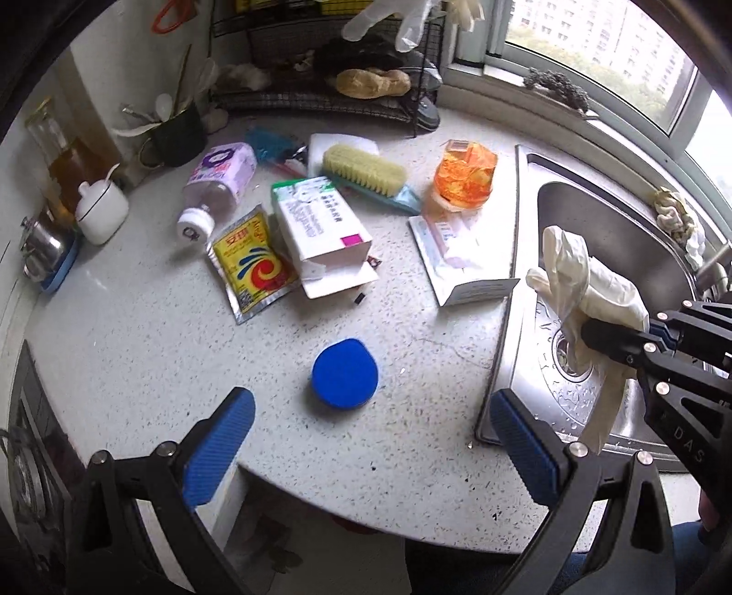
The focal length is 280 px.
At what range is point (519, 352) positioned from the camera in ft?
0.663

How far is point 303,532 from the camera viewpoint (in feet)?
2.287

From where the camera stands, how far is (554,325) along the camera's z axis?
214 millimetres

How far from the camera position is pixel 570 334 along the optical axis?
111 millimetres

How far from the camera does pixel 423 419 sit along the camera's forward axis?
0.591 ft

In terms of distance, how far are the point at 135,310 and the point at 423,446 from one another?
0.299m

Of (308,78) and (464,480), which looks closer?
(464,480)

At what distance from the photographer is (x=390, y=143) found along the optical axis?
0.315 m

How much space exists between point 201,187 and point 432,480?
0.320 m

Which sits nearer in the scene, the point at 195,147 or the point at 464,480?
the point at 464,480

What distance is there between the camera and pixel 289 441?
173 millimetres

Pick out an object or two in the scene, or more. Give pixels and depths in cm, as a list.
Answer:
- blue lid [344, 373]: 17.6 cm
- speckled counter [160, 348]: 20.0 cm

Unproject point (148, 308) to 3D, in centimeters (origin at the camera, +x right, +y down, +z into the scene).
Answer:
(-22.4, 0.2, 21.7)

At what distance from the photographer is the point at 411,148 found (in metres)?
0.311

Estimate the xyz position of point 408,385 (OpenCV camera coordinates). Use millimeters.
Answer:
(27, 55, 191)

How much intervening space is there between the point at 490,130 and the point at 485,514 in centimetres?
47.8

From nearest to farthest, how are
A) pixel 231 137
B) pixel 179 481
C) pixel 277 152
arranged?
pixel 179 481 < pixel 277 152 < pixel 231 137

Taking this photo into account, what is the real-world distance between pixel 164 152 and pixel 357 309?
1.268 feet
